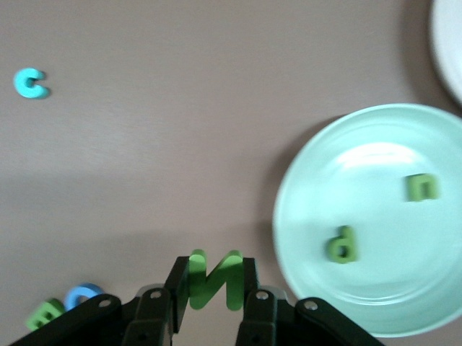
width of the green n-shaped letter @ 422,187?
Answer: roughly 1.0 inches
